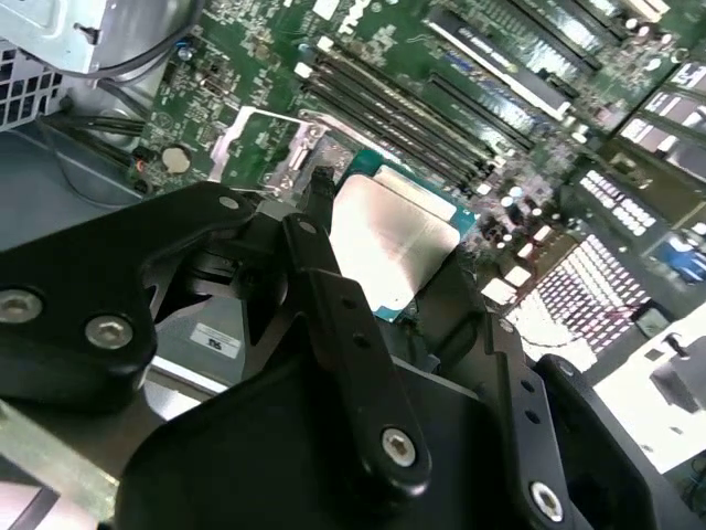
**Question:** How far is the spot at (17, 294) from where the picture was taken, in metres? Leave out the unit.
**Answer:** 0.061

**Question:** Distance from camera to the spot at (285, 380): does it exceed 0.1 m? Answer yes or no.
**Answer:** No

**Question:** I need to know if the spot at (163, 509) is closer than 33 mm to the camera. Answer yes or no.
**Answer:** No

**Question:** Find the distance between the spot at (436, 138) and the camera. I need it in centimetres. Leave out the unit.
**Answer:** 31.1

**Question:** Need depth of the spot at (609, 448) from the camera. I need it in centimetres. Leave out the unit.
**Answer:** 8.8

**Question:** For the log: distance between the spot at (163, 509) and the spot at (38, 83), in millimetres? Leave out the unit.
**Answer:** 333

